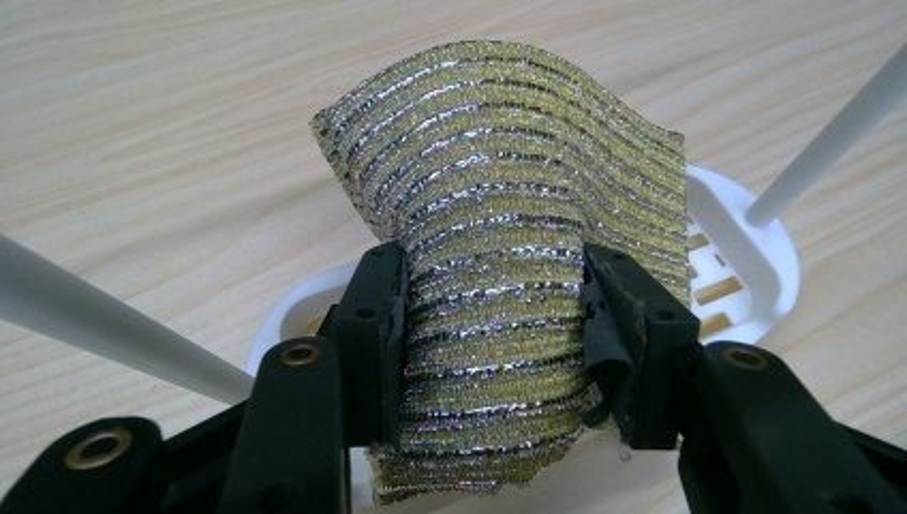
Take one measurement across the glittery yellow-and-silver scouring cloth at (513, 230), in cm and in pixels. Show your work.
Real size ≈ 8.2 cm
Opposite edges: (481, 41), (552, 459)
Apparent size = sqrt((552 - 481)^2 + (459 - 41)^2) = 424 px
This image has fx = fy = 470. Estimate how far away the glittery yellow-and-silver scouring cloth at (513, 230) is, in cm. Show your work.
Depth = focal length * real size / apparent size = 470 * 8.2 / 424 = 9.1 cm
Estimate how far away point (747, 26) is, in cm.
22.4
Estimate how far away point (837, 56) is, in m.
0.213
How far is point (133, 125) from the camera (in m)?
0.204
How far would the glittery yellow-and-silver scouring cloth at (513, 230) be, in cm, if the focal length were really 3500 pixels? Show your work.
Depth = focal length * real size / apparent size = 3500 * 8.2 / 424 = 67.7 cm
